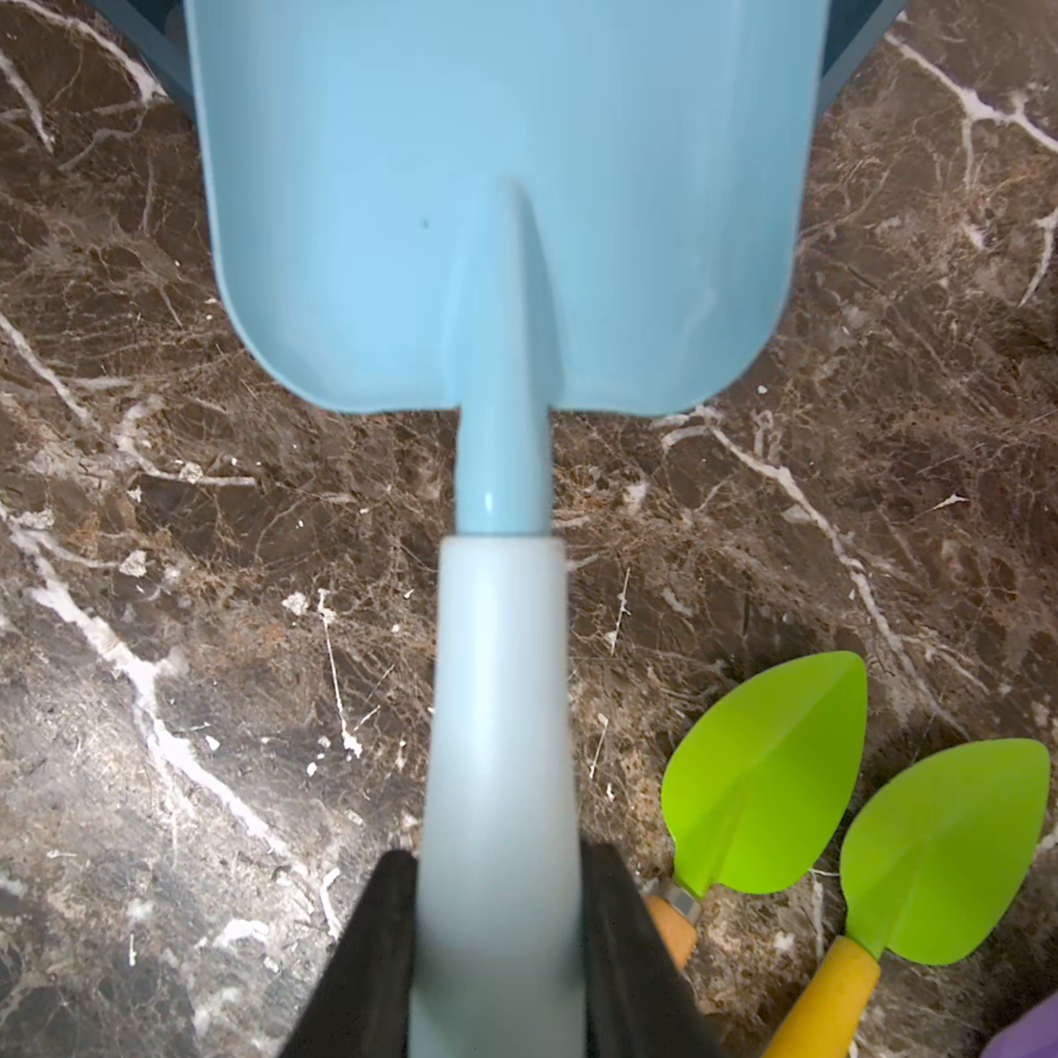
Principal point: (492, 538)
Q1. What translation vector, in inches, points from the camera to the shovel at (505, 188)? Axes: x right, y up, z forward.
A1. 0.0, 1.9, 3.5

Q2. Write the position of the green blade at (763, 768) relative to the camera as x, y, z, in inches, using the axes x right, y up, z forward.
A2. 4.3, -3.6, 9.9

